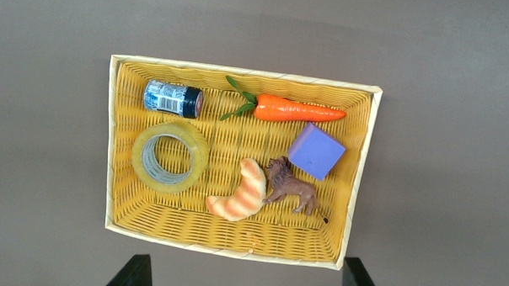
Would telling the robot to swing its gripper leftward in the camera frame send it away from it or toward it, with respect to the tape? toward it
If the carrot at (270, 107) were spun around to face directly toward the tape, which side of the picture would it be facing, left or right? left
